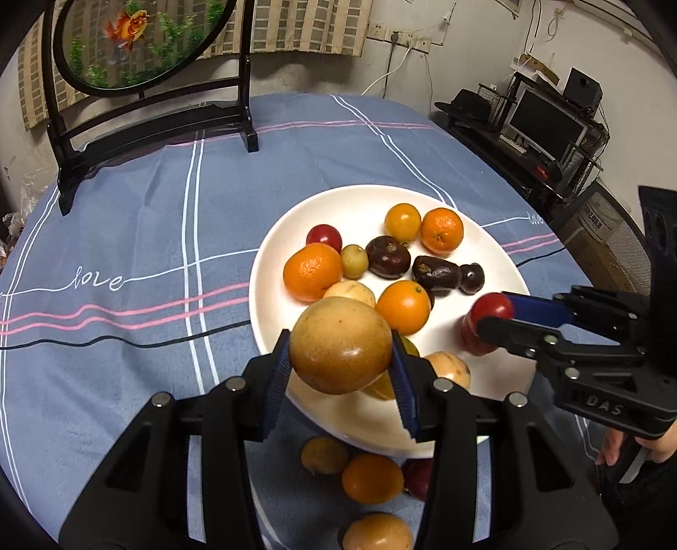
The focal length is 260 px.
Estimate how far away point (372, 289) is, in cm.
22.0
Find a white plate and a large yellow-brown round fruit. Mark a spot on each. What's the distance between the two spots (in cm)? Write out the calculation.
White plate: pixel (367, 422), depth ≈ 14.1 cm
Large yellow-brown round fruit: pixel (342, 342), depth ≈ 9.7 cm
Difference across the image ≈ 7.0 cm
Depth difference = 14.1 − 9.7 = 4.4 cm
Straight-line distance = √(difference across the image² + depth difference²) = √(7.0² + 4.4²) = 8.3 cm
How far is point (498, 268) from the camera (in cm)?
23.9
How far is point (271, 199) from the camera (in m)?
0.279
